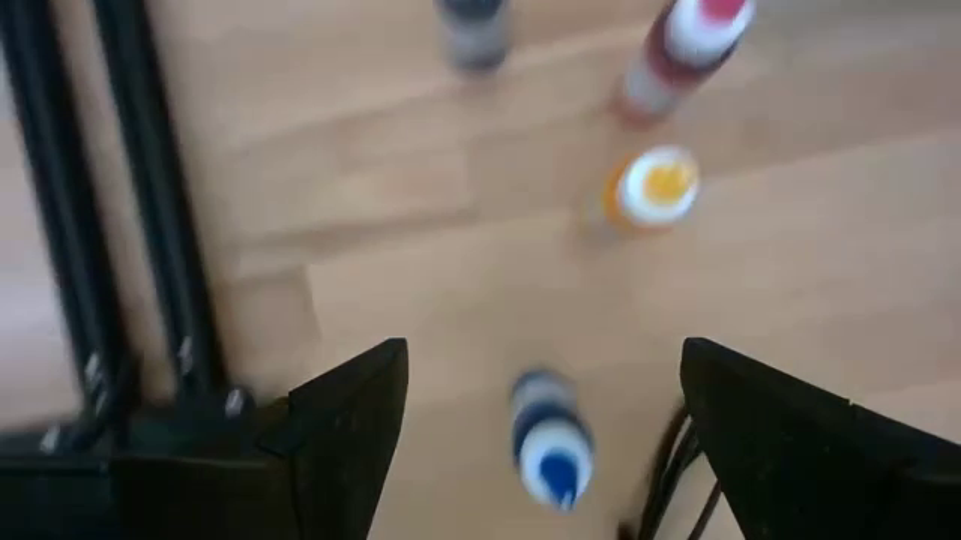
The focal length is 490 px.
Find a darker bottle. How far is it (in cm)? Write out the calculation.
Position in the image: (475, 33)
Opposite edges: (446, 36), (506, 36)
Size in the image = 506 - 446 = 60 px
Physical size ≈ 3.1 cm
Depth = focal length · physical size / size in the image = 490 · 3.1 / 60 = 25.3 cm
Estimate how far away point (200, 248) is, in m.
0.275
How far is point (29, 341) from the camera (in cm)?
27.6
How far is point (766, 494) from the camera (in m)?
0.067
